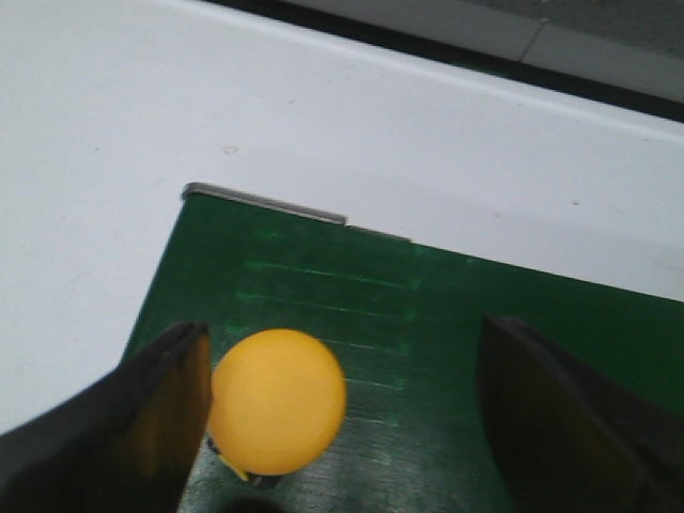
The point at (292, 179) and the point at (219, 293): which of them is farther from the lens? the point at (292, 179)
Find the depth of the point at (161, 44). 37 centimetres
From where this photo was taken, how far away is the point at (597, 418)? 8 centimetres
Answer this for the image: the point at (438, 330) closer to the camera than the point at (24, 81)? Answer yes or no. yes
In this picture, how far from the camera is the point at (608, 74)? 38 centimetres
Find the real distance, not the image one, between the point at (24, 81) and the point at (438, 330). 31 centimetres
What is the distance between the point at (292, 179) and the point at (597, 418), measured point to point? 28 centimetres
